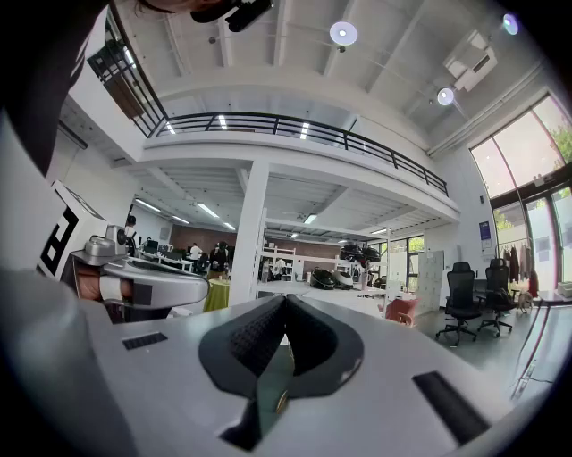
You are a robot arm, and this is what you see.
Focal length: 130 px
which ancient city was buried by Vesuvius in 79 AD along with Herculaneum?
Pompeii was buried by the eruption of Vesuvius in 79 AD.
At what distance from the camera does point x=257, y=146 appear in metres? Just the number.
1.81
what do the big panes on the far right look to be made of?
Glass
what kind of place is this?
An open-plan workshop or office with a mezzanine
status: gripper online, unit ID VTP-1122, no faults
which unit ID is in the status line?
VTP-1122
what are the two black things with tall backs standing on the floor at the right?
They are office chairs with headrests.
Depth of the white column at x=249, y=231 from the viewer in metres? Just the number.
1.58
